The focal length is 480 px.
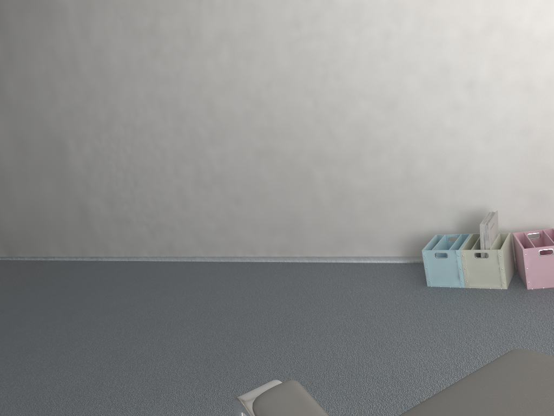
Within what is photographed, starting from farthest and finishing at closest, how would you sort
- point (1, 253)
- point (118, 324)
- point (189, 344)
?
point (1, 253), point (118, 324), point (189, 344)

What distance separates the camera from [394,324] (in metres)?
2.11

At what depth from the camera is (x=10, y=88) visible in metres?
4.65

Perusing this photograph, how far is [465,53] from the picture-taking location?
7.69 feet

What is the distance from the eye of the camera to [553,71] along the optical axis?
216 cm

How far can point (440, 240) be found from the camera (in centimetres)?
247

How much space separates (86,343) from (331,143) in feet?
5.90

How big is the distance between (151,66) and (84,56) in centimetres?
78

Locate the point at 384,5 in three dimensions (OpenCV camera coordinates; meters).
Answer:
(0.56, -1.05, 2.49)

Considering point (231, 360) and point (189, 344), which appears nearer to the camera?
point (231, 360)

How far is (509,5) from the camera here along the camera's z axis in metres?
2.18

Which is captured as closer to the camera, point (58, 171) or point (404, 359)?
point (404, 359)

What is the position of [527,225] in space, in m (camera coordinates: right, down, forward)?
(1.26, 0.09, 2.40)

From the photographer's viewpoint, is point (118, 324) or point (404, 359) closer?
point (404, 359)

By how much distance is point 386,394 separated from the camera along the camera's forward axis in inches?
64.7

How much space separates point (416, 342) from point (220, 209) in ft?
6.45

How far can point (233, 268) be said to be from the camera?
3.42 meters

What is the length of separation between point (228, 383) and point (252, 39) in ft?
6.72

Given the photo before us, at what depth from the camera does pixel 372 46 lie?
102 inches

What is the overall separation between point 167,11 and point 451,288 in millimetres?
2554

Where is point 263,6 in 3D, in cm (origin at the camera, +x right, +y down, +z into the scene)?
(-8, -121, 288)

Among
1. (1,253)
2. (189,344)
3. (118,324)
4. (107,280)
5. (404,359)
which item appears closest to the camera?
(404,359)

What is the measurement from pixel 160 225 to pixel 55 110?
1.51 m
